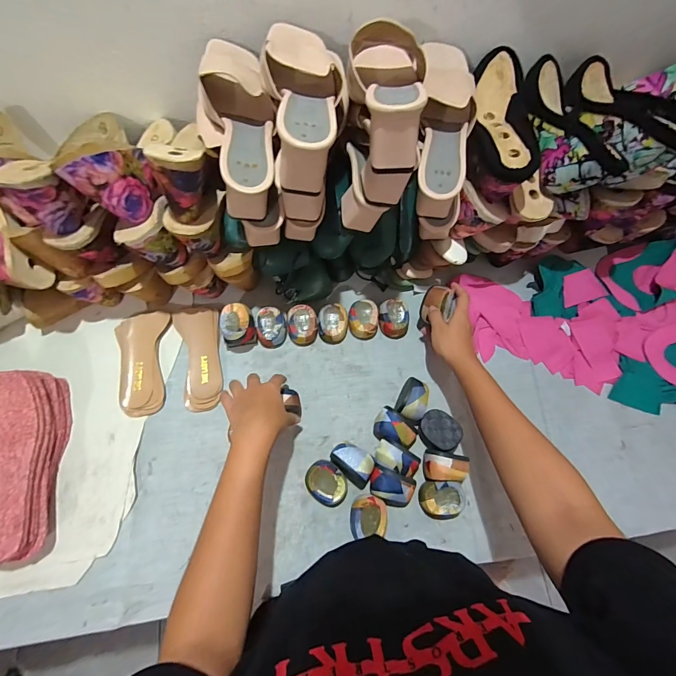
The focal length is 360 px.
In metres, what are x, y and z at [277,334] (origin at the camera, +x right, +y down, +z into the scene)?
(-0.098, -0.006, 0.582)

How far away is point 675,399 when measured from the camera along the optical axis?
580 millimetres

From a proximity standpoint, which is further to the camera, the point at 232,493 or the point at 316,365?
the point at 316,365

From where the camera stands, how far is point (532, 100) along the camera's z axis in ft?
1.66

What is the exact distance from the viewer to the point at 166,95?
0.51m

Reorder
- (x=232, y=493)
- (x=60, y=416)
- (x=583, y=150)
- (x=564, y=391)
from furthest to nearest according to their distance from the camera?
(x=564, y=391) → (x=60, y=416) → (x=583, y=150) → (x=232, y=493)

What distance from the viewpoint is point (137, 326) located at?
22.58 inches

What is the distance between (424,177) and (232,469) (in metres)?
0.41

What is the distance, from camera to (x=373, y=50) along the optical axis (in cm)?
44.1

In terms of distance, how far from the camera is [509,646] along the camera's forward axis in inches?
7.63

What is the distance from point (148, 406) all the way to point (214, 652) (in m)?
0.36

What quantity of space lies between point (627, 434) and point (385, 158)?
56.9 cm

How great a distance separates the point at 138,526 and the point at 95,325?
0.33m

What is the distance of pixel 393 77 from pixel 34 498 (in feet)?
2.31

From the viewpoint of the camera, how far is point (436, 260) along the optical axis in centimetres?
58.8

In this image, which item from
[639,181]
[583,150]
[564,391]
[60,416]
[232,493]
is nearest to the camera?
[232,493]

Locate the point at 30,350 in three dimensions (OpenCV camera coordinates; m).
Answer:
(-0.498, 0.020, 0.579)

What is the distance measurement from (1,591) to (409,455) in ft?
1.88

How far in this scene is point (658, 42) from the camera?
534 millimetres

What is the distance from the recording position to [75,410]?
0.55 m

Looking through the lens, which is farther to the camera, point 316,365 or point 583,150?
point 316,365

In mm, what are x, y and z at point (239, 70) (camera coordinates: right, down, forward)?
(-114, -309, 414)

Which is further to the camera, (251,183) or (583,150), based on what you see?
(583,150)
